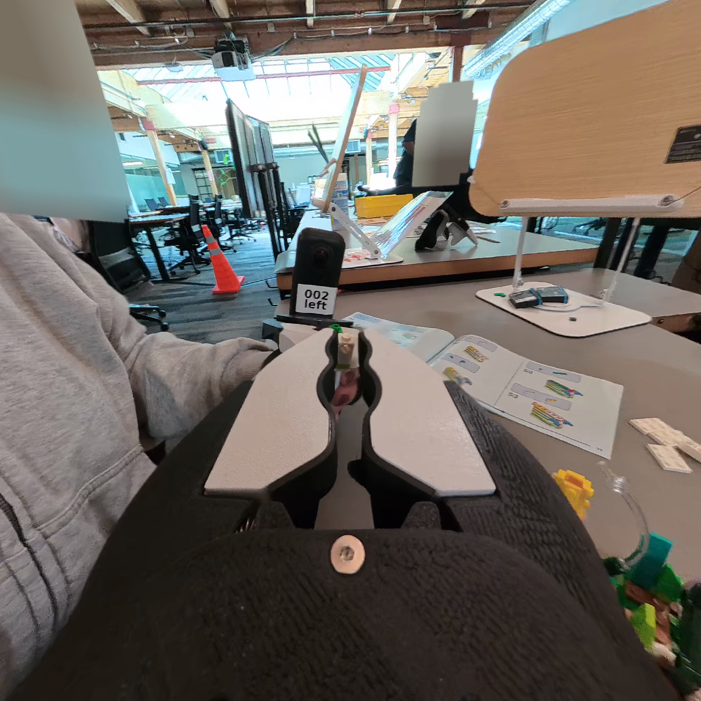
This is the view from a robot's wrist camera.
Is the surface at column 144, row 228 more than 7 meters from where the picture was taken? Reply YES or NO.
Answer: NO.
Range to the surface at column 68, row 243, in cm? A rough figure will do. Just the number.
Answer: 178
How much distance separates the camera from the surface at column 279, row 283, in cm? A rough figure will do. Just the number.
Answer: 65
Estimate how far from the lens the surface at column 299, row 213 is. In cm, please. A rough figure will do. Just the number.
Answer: 419
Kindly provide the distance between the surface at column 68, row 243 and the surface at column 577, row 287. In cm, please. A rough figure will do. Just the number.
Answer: 253
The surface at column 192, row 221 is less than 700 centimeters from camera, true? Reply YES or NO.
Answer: YES.
